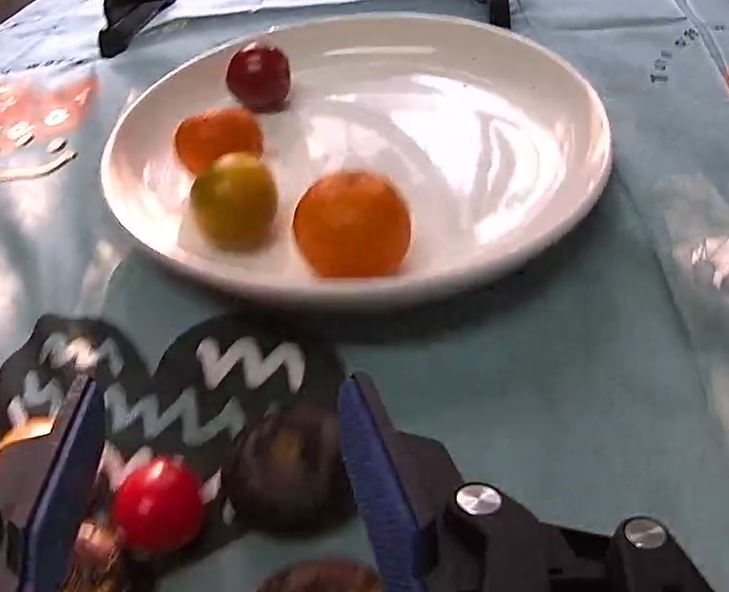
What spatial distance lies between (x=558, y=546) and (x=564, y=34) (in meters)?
0.40

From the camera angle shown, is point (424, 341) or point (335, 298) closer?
point (335, 298)

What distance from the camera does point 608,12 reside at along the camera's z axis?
40.6cm

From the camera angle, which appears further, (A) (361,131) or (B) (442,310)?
(A) (361,131)

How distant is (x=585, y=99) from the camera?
27.9cm

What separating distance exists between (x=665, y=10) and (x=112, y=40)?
485 mm

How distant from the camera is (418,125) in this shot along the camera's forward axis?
0.32 meters

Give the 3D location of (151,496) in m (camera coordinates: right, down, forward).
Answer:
(-0.061, 0.062, 0.160)

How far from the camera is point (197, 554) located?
17.0cm

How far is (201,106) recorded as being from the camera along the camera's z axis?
13.13 inches

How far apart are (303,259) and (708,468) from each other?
171 mm

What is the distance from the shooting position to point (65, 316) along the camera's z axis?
0.24 metres

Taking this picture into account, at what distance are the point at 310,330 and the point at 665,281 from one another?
5.79 inches

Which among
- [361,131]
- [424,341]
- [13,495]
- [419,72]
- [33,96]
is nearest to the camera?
[13,495]

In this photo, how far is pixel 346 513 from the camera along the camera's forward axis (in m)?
0.17

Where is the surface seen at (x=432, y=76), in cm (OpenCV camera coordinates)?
(4.7, -13.5, 35.0)

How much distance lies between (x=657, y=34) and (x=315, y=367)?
1.175ft

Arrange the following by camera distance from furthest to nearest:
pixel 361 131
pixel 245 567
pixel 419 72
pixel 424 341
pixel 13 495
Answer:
pixel 419 72 > pixel 361 131 > pixel 424 341 > pixel 245 567 > pixel 13 495

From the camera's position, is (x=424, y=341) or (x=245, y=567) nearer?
(x=245, y=567)

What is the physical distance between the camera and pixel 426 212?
0.870ft

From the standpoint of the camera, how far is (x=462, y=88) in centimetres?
34.0

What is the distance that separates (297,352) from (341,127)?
0.15m

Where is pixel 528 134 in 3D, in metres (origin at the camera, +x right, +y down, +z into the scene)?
(0.091, -0.083, 0.300)
